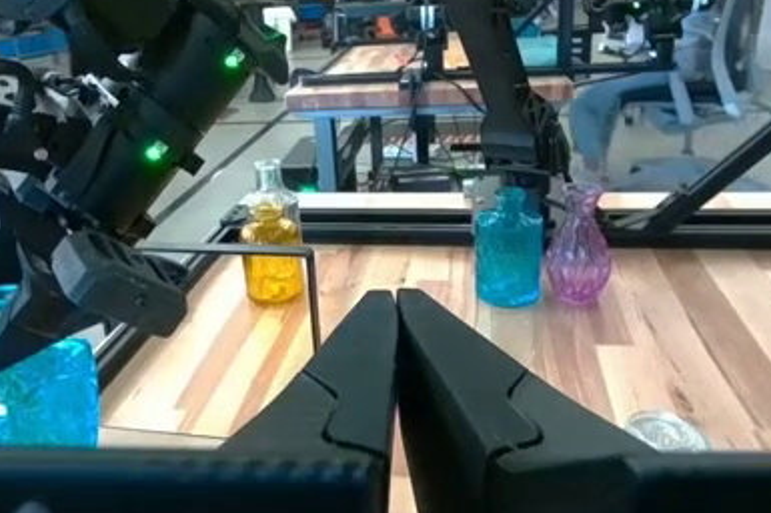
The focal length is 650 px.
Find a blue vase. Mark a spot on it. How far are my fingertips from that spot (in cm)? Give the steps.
Where the fingertips would meet: at (400, 321), depth ≈ 11.0 cm
Blue vase: at (507, 223), depth ≈ 62.1 cm
Forward = object depth - fingertip depth = 62.1 - 11.0 = 51.1 cm
Right of the fingertips ≈ 14.9 cm
Down from the fingertips ≈ -0.5 cm
Total distance = √(forward² + right² + down²) = √(51.1² + 14.9² + (-0.5)²) = 53.2 cm
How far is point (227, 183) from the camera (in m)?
3.760
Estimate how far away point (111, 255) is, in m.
0.274
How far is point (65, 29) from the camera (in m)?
0.271
